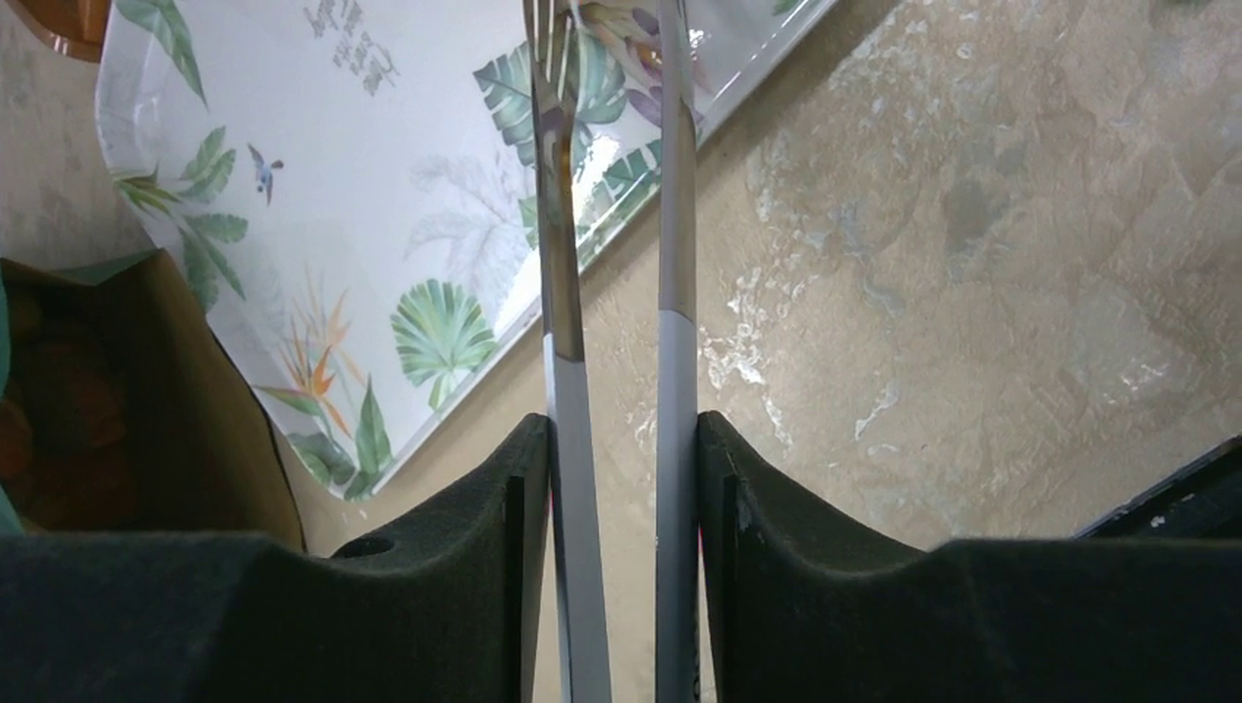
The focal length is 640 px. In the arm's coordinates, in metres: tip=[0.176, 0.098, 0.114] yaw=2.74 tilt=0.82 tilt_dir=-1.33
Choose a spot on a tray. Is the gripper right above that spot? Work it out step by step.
Tray: at (293, 147)
Going straight down, the gripper lands at: (626, 426)
Error right in the image ≈ -0.259 m
Error up in the image ≈ 0.077 m
Image right, in the arm's axes = (cos(yaw), sin(yaw)) = (cos(2.74), sin(2.74)) = (-0.920, 0.391)
Image up, in the arm's axes = (-sin(yaw), cos(yaw)) = (-0.391, -0.920)
Move = error right × image right + error up × image up = -0.259 × (-0.920, 0.391) + 0.077 × (-0.391, -0.920) = (0.208, -0.172) m
New position = tip + move = (0.176, 0.098) + (0.208, -0.172) = (0.384, -0.074) m
Distance to move = √(0.208² + (-0.172)²) = 0.270 m
Lined up (within 0.02 m)? 0.270 ≥ 0.02, so no
